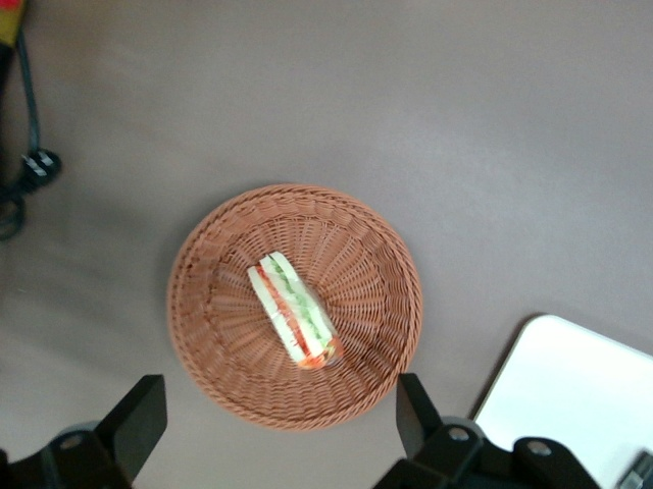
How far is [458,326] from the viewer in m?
0.517

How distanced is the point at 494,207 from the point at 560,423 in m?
0.315

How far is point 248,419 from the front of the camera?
472 mm

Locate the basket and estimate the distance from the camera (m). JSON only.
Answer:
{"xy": [219, 256], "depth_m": 0.483}

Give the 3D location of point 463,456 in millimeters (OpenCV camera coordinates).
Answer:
(33, 51, 96)

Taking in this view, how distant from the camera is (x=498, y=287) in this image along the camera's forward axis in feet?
1.671

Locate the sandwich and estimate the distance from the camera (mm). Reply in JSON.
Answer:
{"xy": [294, 311], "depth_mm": 414}

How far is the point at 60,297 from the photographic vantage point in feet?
1.651

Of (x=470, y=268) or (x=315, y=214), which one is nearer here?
(x=315, y=214)

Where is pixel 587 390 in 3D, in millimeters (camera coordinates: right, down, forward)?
(348, 191, 531)

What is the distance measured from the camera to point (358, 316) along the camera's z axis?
0.497 m

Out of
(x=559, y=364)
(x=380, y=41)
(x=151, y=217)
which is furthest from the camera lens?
(x=559, y=364)

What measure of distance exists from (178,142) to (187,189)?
58 mm

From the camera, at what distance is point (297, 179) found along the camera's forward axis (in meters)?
0.483

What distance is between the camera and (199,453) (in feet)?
1.780

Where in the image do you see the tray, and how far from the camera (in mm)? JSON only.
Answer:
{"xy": [571, 391], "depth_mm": 531}

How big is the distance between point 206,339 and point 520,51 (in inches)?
20.15

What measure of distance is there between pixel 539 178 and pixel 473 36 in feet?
0.616

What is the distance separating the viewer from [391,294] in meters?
0.486

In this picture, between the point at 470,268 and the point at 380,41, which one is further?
the point at 470,268
